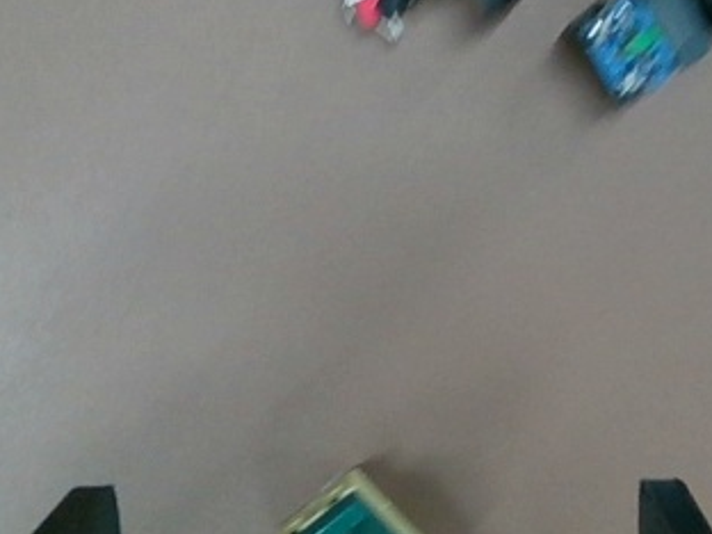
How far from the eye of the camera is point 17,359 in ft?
1.197

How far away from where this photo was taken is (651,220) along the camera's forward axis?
1.119 ft

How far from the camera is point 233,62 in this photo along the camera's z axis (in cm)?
32.9

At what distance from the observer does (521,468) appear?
37.3 cm

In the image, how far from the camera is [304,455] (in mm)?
373

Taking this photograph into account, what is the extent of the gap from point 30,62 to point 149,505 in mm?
183

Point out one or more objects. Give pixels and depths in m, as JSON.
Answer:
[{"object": "green-capped push-button", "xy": [692, 5], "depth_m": 0.290}]

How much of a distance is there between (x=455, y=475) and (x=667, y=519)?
0.808 ft

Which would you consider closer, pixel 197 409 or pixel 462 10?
pixel 462 10

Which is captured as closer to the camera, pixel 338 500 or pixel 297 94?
pixel 297 94

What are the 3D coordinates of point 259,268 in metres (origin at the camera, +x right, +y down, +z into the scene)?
(-0.037, 0.000, 0.351)

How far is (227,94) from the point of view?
33.2cm

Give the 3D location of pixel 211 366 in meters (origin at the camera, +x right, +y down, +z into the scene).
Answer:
(-0.057, 0.039, 0.363)

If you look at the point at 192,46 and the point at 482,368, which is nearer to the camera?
the point at 192,46

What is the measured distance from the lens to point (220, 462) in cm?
37.5

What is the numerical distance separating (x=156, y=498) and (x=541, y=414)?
0.530 ft

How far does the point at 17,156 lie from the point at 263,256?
9.9 centimetres

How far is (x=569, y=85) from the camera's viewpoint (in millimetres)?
326
